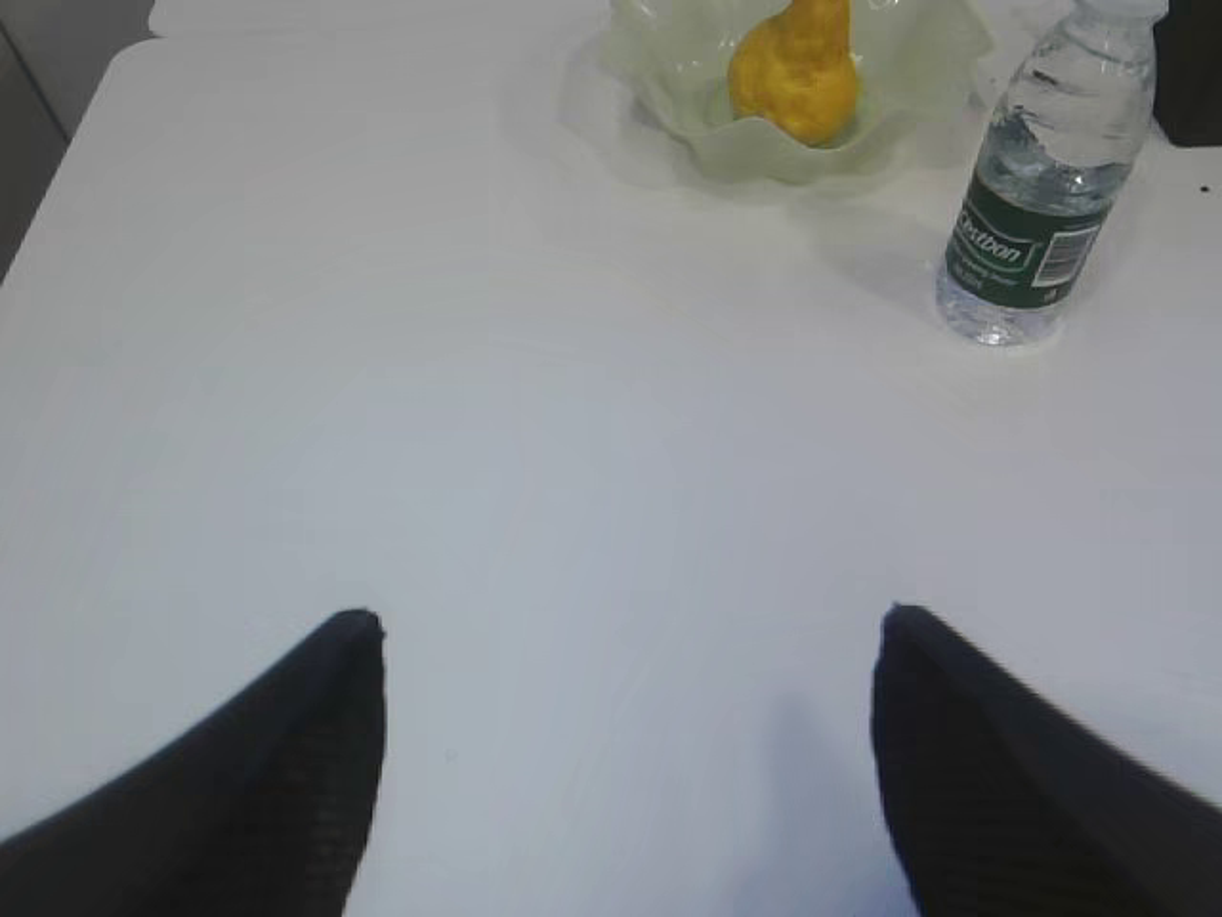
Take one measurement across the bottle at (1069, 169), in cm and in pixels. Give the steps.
Real span ≈ 5.4 cm
Edges: (988, 134), (1117, 191)
Apparent span = sqrt((1117 - 988)^2 + (191 - 134)^2) = 141 px
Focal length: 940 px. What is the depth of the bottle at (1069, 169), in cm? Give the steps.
Distance from the camera = focal length * real span / apparent span = 940 * 5.4 / 141 = 36.0 cm
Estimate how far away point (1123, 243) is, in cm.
48.1
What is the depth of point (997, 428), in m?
0.409
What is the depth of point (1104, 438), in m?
0.406
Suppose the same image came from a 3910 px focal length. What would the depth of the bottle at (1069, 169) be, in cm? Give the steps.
Distance from the camera = focal length * real span / apparent span = 3910 * 5.4 / 141 = 149.7 cm
